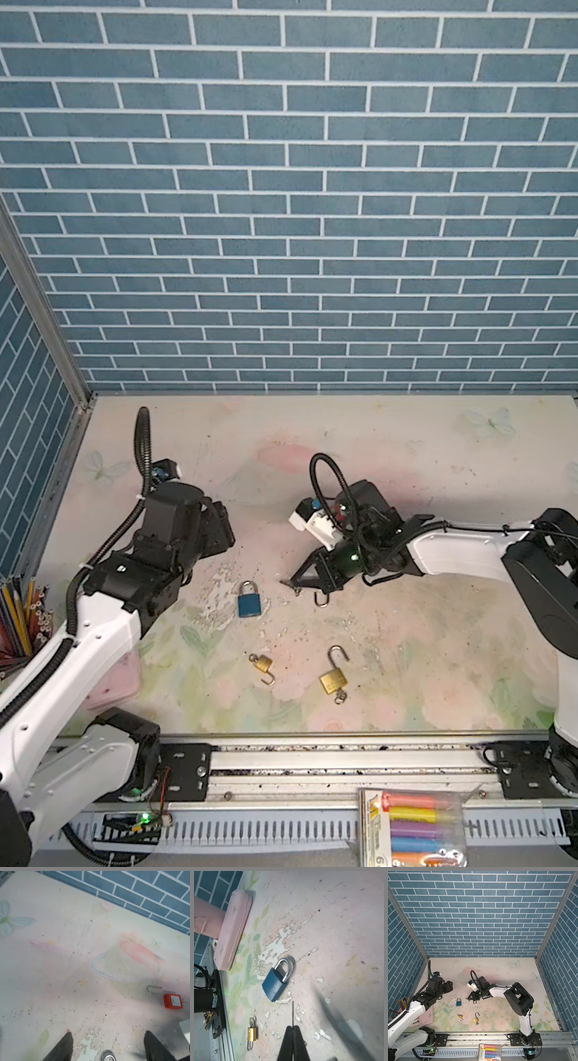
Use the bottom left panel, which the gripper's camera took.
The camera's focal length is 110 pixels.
> How close are the fingertips to the red padlock at pixel column 173, row 1001, distance-wise? Measure in centimeters.
29.1 centimeters
